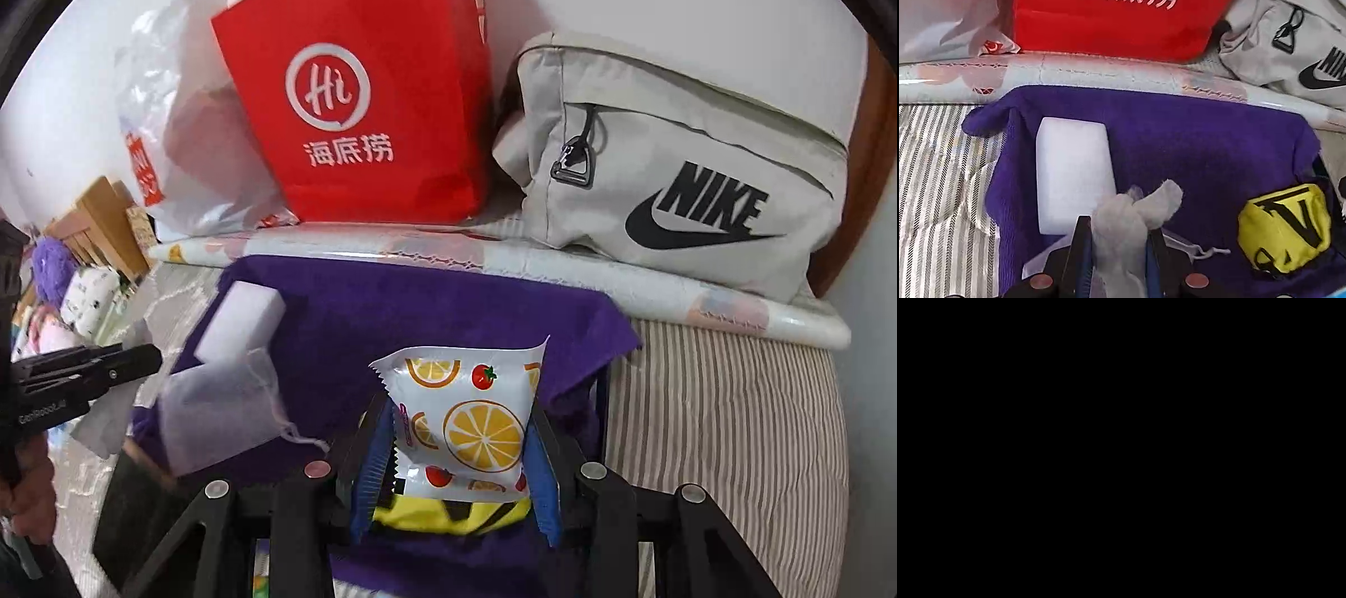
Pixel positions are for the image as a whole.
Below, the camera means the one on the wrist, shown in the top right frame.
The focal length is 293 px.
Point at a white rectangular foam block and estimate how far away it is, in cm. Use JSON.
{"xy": [1074, 168], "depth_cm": 19.6}
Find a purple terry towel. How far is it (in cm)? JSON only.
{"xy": [1217, 144], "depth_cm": 28.3}
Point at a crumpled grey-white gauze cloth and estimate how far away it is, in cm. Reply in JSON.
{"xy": [1131, 234], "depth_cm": 11.3}
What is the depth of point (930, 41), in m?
0.206
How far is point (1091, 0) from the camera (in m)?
0.260
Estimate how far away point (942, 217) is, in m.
0.190
